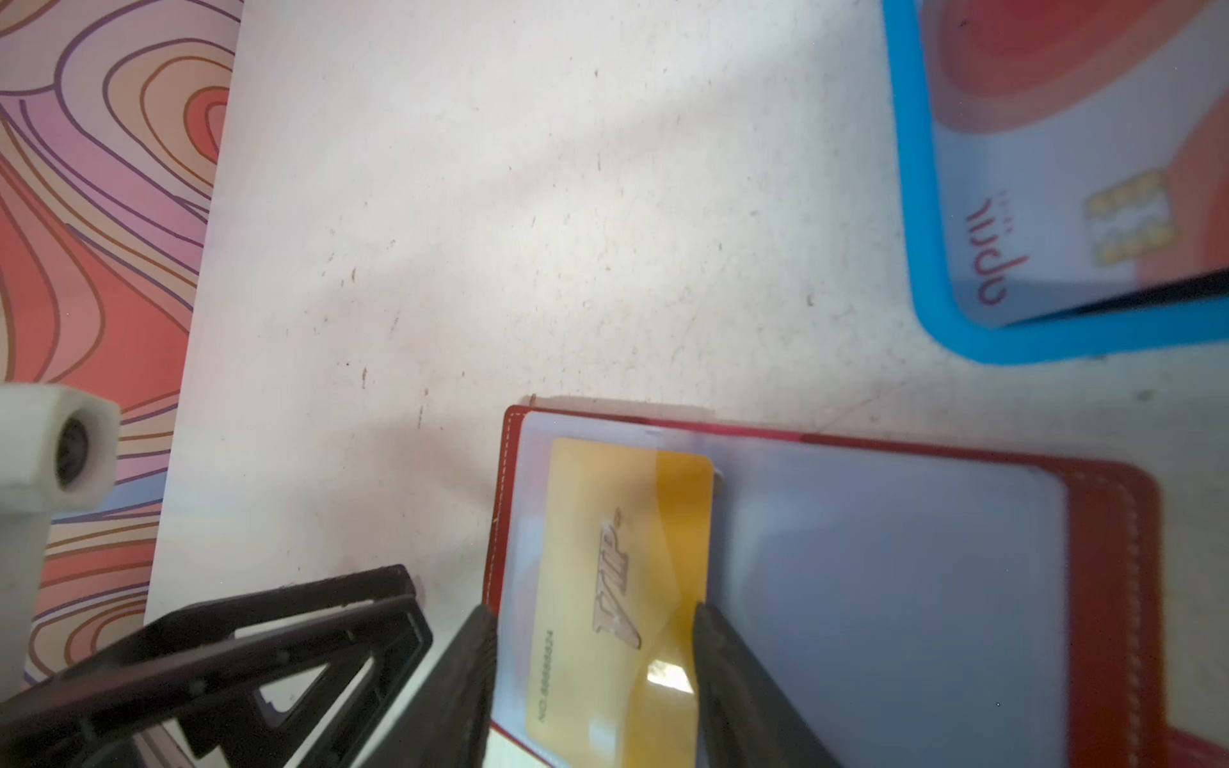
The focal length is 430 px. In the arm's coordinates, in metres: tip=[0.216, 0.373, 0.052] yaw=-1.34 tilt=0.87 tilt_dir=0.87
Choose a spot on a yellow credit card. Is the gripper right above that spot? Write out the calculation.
Yellow credit card: at (629, 500)
Spot straight below the gripper: (644, 597)
Error right in the picture: about -0.004 m
Error up in the picture: about 0.024 m
Picture right, in the arm's axes = (cos(yaw), sin(yaw)) = (cos(-1.34), sin(-1.34)) = (0.229, -0.973)
Picture up, in the arm's axes = (-sin(yaw), cos(yaw)) = (0.973, 0.229)
Move = error right * picture right + error up * picture up = -0.004 * (0.229, -0.973) + 0.024 * (0.973, 0.229) = (0.022, 0.009) m
Target = tip + move = (0.216, 0.373) + (0.022, 0.009) = (0.238, 0.382) m
Length of the move = sqrt(0.022^2 + 0.009^2) = 0.024 m
Lined up (within 0.02 m)? 0.024 >= 0.02, so no
